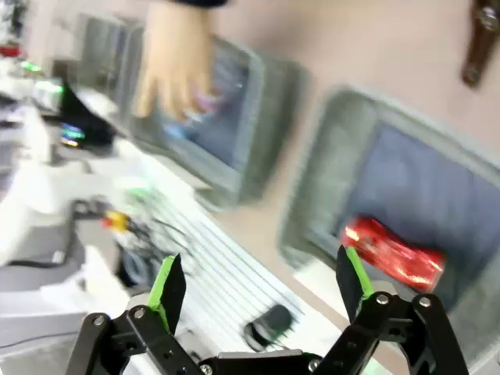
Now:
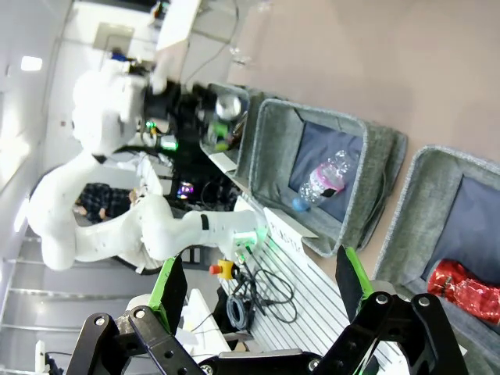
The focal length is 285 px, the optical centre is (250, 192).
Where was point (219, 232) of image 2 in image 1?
[107, 184]
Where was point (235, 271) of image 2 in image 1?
[127, 222]
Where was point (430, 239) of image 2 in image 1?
[342, 192]
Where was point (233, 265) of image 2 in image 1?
[125, 216]
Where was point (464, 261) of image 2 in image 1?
[382, 218]
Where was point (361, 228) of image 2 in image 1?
[256, 177]
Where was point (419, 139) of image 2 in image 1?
[326, 75]
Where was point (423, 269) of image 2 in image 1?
[332, 224]
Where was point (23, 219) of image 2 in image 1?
out of view
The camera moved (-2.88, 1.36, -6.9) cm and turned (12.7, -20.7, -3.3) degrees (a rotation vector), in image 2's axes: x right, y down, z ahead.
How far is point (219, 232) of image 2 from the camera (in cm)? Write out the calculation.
Match in image 1: (107, 184)
Lens distortion: too large to triangulate
Estimated depth ≈ 96.8 cm
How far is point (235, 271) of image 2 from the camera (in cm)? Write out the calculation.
Match in image 1: (127, 222)
Lens distortion: too large to triangulate
Estimated depth ≈ 107.4 cm
